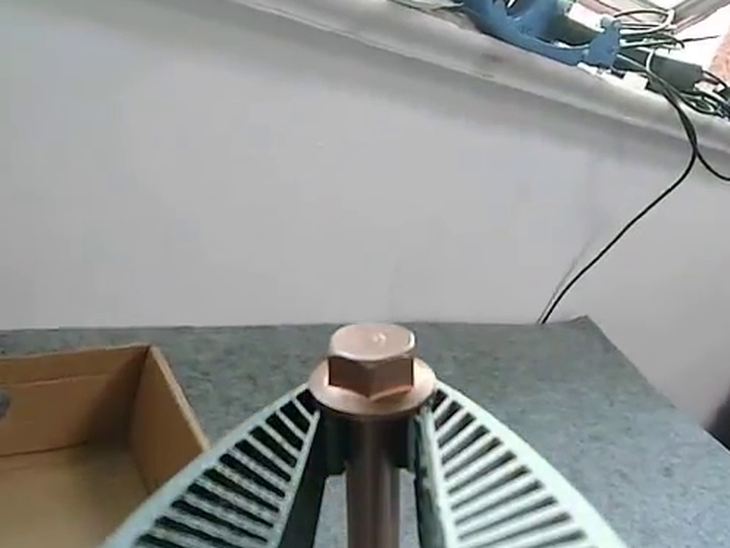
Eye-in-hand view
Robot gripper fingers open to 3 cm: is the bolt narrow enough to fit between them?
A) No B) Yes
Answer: B
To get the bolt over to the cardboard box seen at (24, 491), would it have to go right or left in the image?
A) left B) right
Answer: A
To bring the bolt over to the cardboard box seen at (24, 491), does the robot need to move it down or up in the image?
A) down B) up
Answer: A
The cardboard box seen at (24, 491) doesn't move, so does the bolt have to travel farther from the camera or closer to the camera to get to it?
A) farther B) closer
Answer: A
